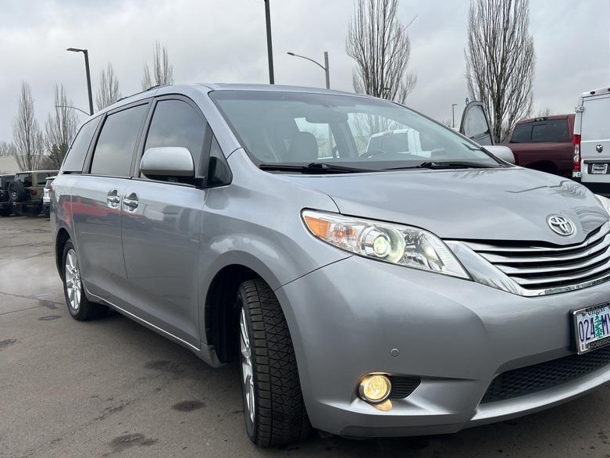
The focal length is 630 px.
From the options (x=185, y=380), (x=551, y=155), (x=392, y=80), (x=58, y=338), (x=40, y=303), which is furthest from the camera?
(x=392, y=80)

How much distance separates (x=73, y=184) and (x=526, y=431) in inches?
147

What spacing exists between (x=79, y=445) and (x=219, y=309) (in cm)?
89

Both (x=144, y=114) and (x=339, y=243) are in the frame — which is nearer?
(x=339, y=243)

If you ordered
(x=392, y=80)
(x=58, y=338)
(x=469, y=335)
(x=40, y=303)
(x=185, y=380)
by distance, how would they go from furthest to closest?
(x=392, y=80), (x=40, y=303), (x=58, y=338), (x=185, y=380), (x=469, y=335)

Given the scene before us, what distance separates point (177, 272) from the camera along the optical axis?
3.22 metres

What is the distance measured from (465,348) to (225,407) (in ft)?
5.14

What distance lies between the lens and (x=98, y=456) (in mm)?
2798

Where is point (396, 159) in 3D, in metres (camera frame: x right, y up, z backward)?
(0.46, 0.35, -3.18)

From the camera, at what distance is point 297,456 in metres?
2.67

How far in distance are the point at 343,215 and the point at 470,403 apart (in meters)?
0.82

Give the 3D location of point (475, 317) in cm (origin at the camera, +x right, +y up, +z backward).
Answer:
(59, -31, -216)

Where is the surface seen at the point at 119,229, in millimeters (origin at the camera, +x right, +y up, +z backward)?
(-1137, -4, -3947)

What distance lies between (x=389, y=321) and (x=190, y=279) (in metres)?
1.25

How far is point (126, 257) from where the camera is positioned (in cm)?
386

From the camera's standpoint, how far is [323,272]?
2.27 meters

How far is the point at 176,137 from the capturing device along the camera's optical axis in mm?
3560

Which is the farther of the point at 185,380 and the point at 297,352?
the point at 185,380

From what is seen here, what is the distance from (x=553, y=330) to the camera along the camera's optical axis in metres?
2.26

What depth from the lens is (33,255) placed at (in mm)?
10407

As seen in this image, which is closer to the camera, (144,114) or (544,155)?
(144,114)

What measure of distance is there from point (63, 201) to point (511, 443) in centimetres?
394

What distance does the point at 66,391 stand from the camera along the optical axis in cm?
367
